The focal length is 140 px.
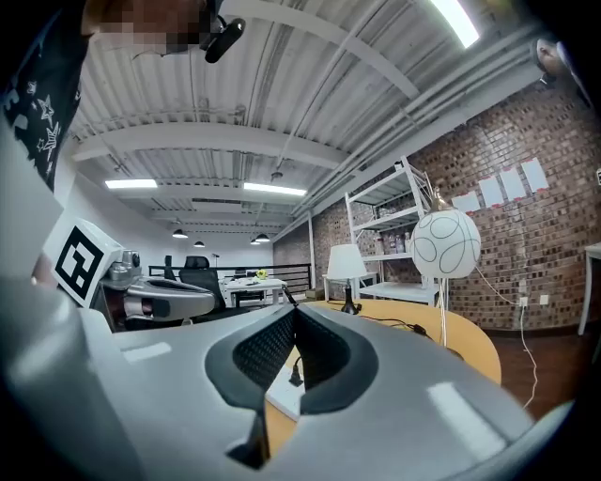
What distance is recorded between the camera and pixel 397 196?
1630mm

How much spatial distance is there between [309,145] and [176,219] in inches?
181.55

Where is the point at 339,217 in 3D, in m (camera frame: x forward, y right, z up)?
(2.826, 0.806, 0.372)

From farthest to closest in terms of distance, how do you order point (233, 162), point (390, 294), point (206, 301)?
1. point (233, 162)
2. point (390, 294)
3. point (206, 301)

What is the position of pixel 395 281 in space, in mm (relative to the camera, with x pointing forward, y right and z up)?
(1668, 1307, -627)

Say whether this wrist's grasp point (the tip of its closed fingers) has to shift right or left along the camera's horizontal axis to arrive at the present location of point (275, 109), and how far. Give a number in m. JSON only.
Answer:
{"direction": "left", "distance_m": 0.291}

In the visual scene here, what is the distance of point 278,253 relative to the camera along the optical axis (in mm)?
5850

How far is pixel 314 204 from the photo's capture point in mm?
3729

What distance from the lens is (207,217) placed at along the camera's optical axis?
12.923 feet

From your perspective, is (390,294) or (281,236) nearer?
(390,294)

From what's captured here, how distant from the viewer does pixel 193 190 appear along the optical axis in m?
2.576

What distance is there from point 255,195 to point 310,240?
70.14 inches

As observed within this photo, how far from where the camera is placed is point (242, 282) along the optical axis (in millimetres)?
1789

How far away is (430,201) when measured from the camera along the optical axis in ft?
4.117

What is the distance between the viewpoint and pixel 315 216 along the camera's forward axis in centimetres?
371.3

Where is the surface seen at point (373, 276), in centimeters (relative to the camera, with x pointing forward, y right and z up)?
(193.4, 109.4, -61.6)

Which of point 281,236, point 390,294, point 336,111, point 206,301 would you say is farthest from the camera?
point 281,236

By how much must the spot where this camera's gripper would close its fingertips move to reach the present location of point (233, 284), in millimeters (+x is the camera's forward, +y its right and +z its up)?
(1544, -845, -567)

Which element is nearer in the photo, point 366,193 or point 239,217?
point 366,193

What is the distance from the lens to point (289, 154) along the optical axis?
178.2cm

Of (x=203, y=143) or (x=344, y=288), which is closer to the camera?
(x=203, y=143)

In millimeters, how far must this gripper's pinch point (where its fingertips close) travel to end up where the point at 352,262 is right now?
576

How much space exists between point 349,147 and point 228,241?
453.8cm

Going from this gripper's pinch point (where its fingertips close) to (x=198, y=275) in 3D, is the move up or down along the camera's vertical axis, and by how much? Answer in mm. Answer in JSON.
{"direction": "down", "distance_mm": 406}

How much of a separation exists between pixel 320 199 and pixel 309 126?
76.61 inches

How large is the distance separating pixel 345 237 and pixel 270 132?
2.153 meters

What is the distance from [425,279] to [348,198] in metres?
1.313
